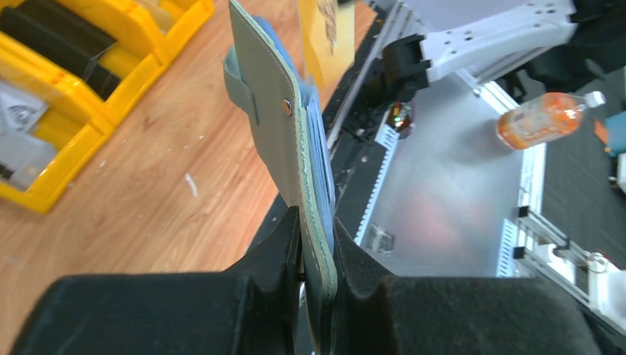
the point at (172, 228) or the point at (361, 195) in front ... point at (172, 228)
the point at (435, 46) or the point at (133, 154) in front ... point at (133, 154)
the point at (107, 51) or the point at (537, 209) in front ... point at (107, 51)
the point at (84, 47) distance from lens (inches) ... 14.9
true distance the point at (537, 209) to the point at (172, 228) (inches) ... 33.2
